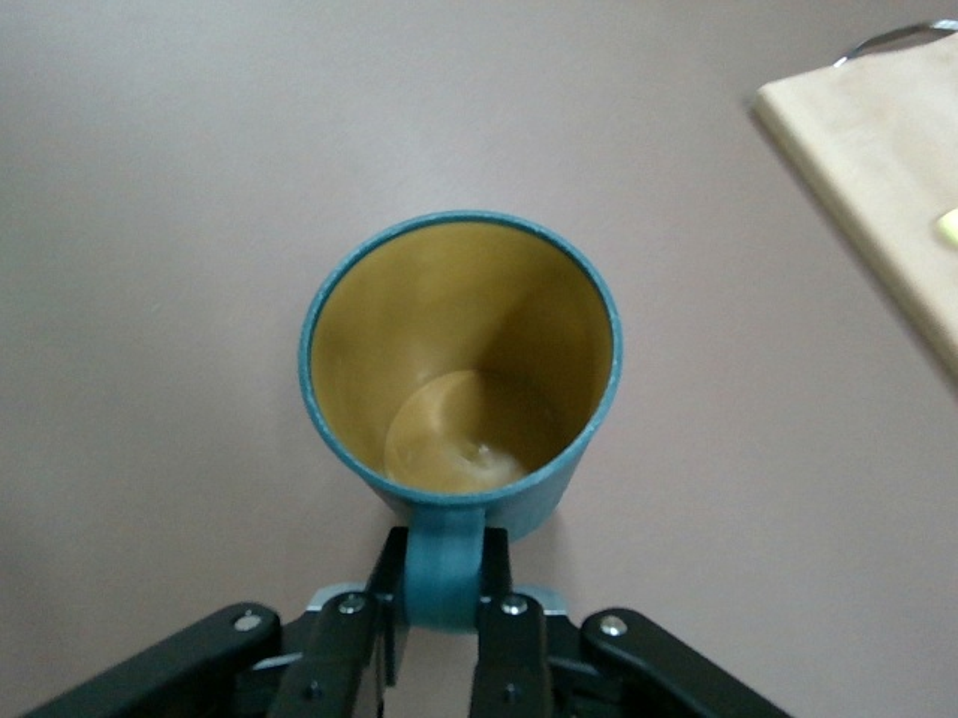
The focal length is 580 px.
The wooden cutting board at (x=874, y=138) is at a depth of 33.2 cm.
